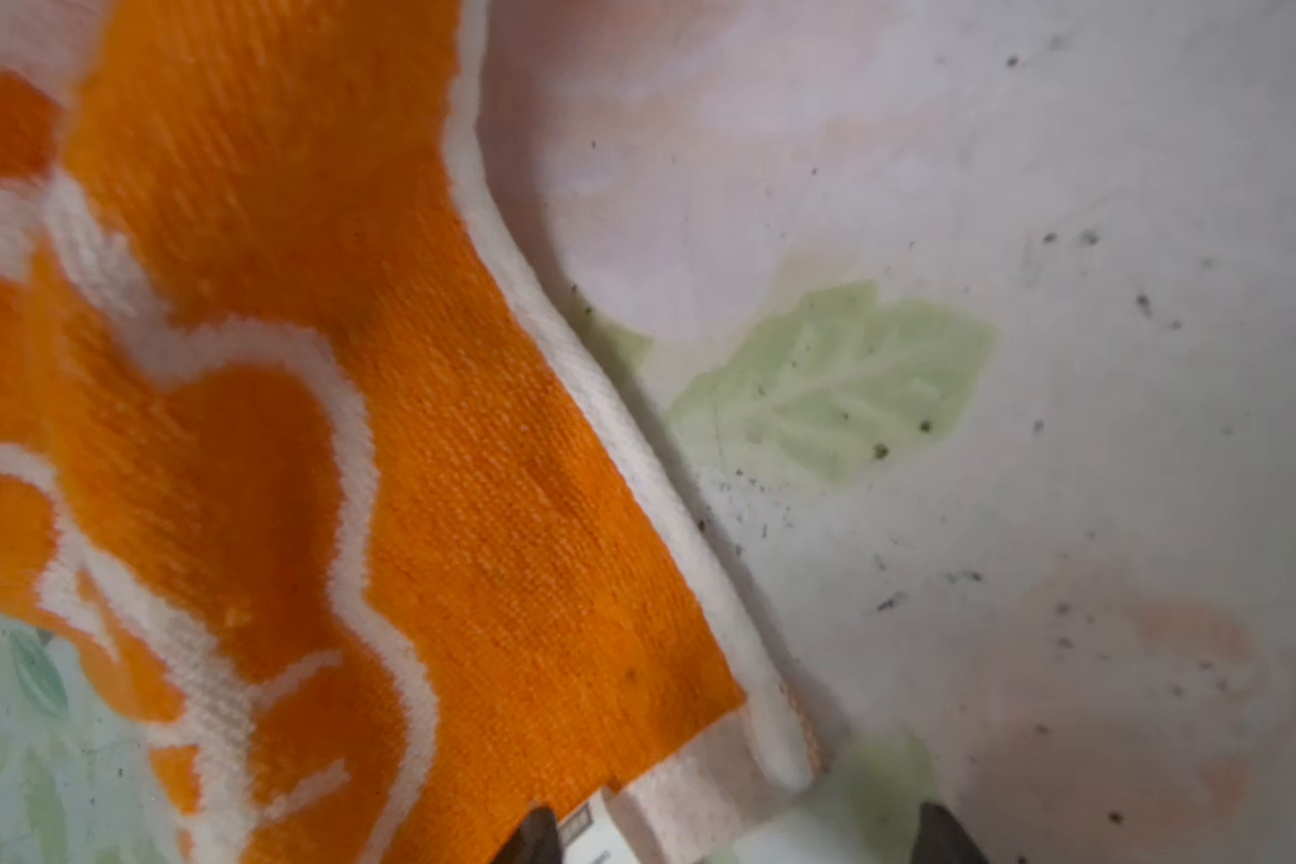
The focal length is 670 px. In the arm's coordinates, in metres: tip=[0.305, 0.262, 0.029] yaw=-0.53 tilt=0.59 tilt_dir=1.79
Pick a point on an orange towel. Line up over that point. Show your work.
Orange towel: pixel (198, 381)
Spot straight below the gripper: (772, 785)
Error right in the image ≈ -0.068 m
Error up in the image ≈ 0.061 m
Image right, in the arm's axes = (cos(yaw), sin(yaw)) = (cos(-0.53), sin(-0.53)) = (0.863, -0.506)
Image up, in the arm's axes = (-sin(yaw), cos(yaw)) = (0.506, 0.863)
Move = error right · image right + error up · image up = -0.068 · (0.863, -0.506) + 0.061 · (0.506, 0.863) = (-0.028, 0.087) m
Target = tip + move = (0.305, 0.262) + (-0.028, 0.087) = (0.277, 0.349) m
Distance to move = √((-0.028)² + 0.087²) = 0.091 m
Already lined up (within 0.02 m)? 0.091 ≥ 0.02, so no
